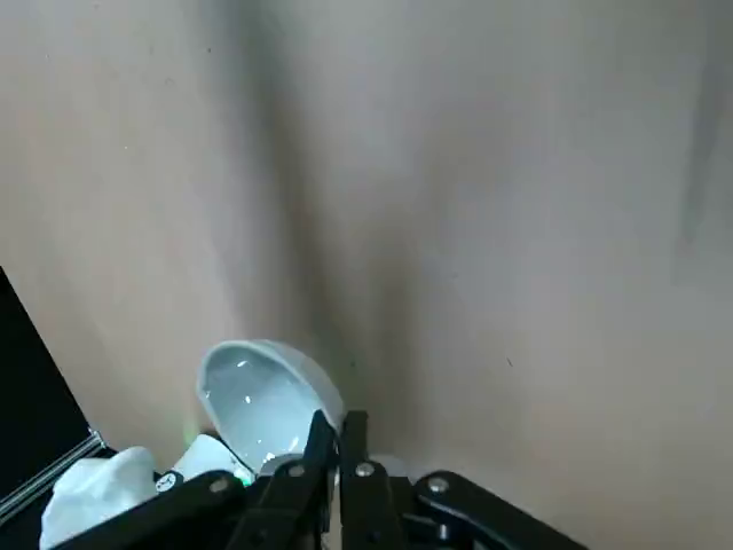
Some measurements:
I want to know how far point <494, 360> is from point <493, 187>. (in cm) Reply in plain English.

The real-world distance between point <494, 360> and point <493, 187> is approximately 18.0 cm.

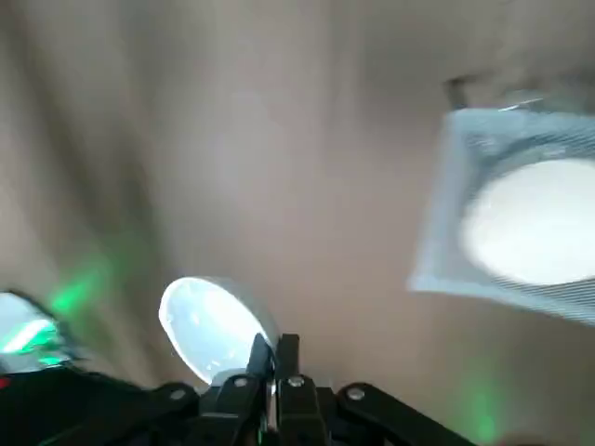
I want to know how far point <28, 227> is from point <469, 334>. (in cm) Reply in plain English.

The real-world distance between point <28, 227> and point <469, 334> is approximately 72.6 cm.

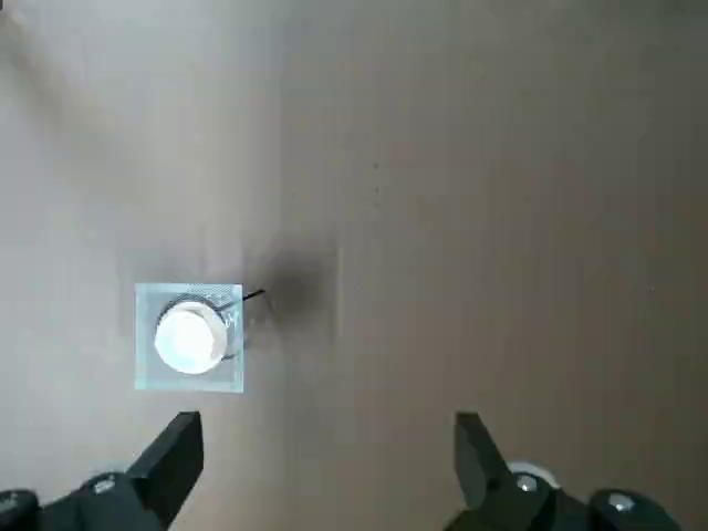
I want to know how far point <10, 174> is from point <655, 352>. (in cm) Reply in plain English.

The real-world distance between point <10, 174> and point <655, 352> is approximately 97.6 cm.

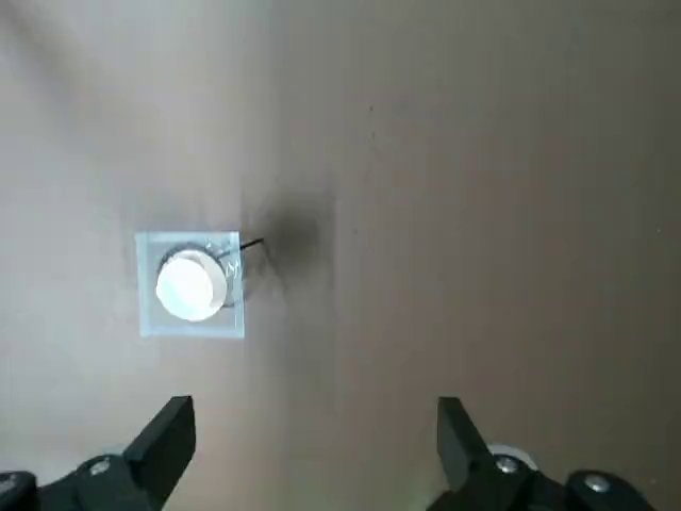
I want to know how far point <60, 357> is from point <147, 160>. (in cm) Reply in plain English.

The real-world distance between point <60, 357> and point <147, 160> is approximately 34.4 cm.

